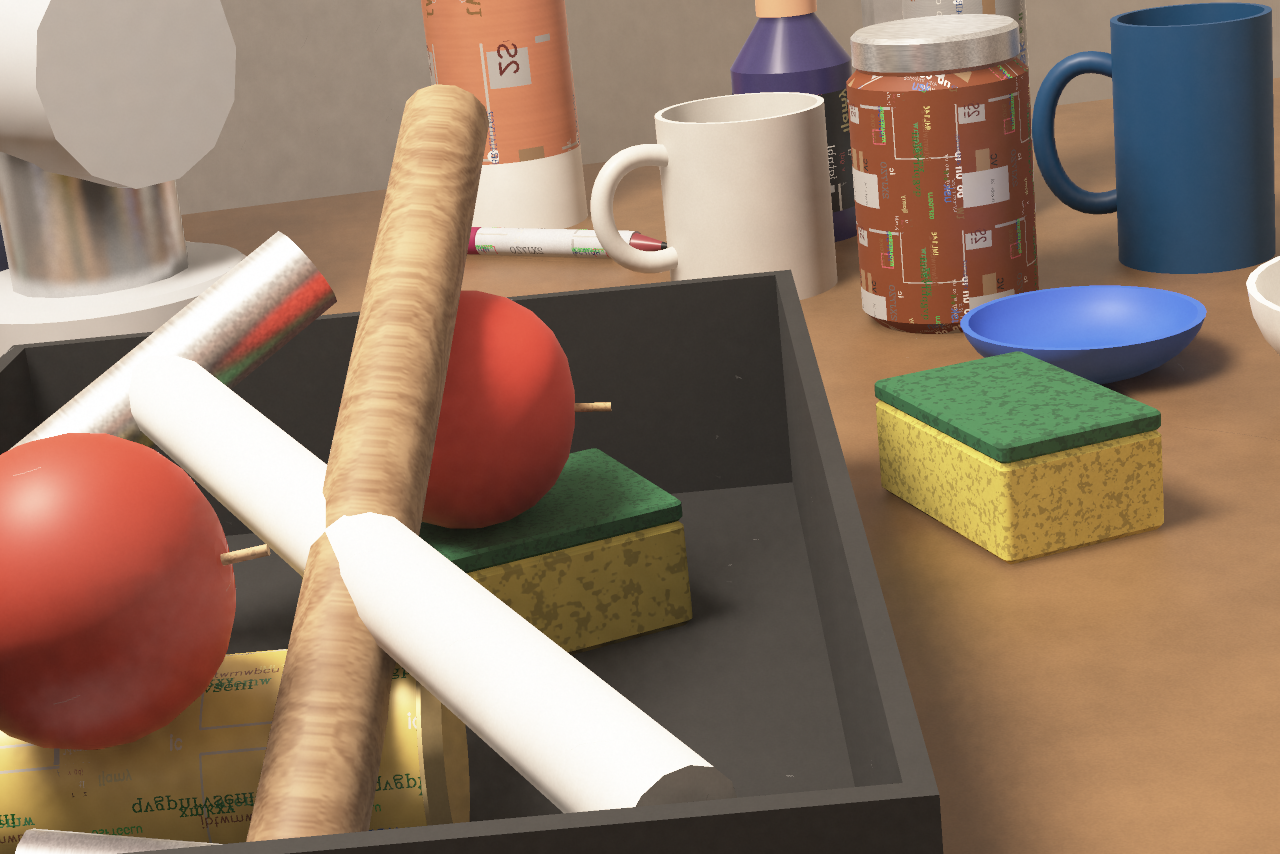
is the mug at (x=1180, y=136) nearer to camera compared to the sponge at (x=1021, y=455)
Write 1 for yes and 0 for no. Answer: 0
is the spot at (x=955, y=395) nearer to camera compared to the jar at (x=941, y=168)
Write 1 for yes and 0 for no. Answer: 1
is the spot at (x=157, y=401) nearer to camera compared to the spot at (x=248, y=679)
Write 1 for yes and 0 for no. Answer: 0
